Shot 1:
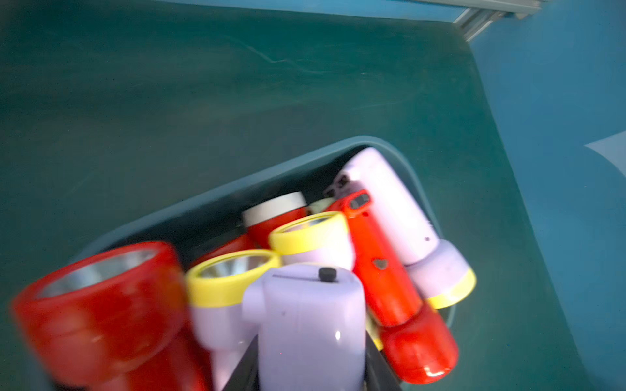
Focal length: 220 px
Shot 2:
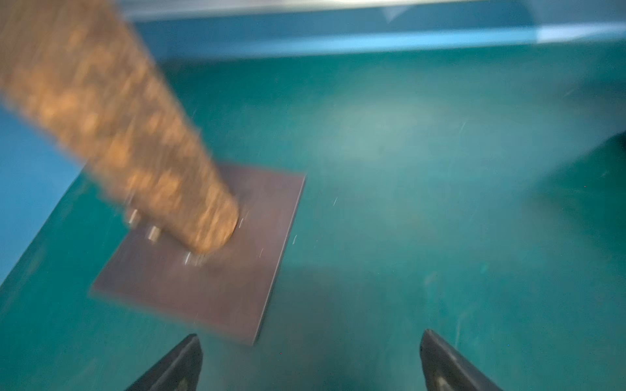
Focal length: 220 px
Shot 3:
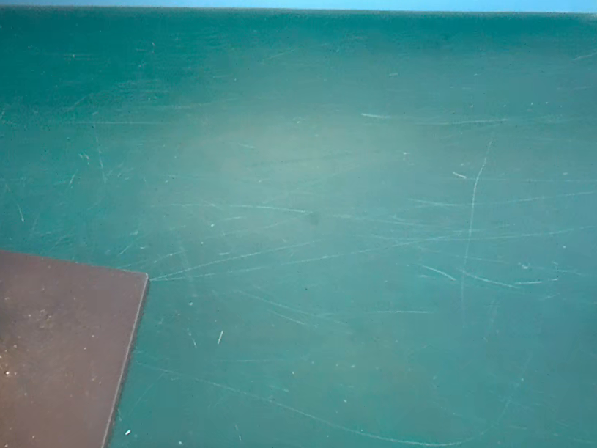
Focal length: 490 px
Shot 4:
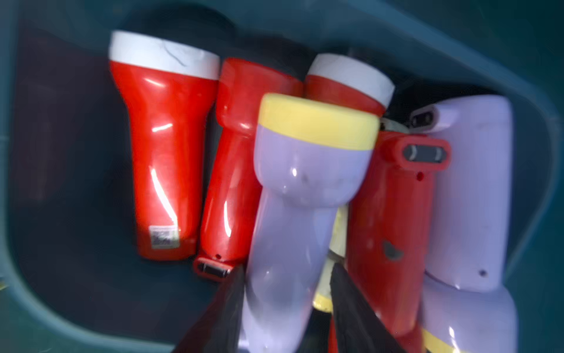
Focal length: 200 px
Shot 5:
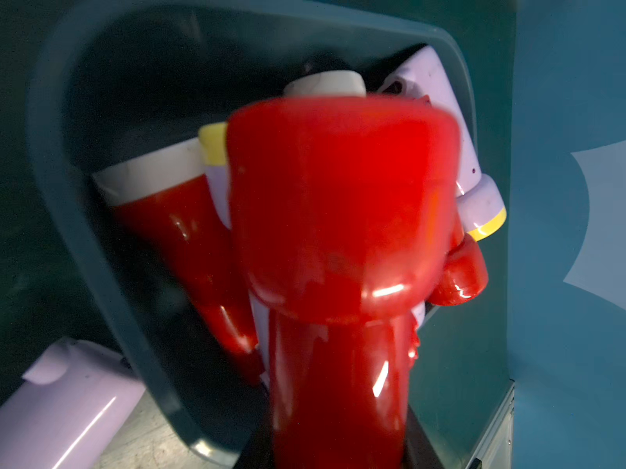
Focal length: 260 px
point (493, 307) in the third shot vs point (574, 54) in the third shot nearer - Point (493, 307) in the third shot
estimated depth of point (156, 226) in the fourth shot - 11cm
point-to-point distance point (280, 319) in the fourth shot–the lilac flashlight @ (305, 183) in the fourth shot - 6cm
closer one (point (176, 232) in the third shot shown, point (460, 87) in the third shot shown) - Point (176, 232) in the third shot shown
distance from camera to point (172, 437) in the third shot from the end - 16cm
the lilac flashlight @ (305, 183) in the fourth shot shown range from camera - 7cm
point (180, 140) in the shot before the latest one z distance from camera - 10cm
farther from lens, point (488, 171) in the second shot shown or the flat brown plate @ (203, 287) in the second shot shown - Point (488, 171) in the second shot shown
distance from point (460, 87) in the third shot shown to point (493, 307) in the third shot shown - 15cm
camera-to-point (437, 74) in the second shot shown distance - 29cm
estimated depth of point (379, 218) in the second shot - 19cm
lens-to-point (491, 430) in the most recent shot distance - 49cm
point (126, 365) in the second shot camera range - 15cm
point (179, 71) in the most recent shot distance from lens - 11cm
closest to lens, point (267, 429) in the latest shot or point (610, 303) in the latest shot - Point (267, 429) in the latest shot
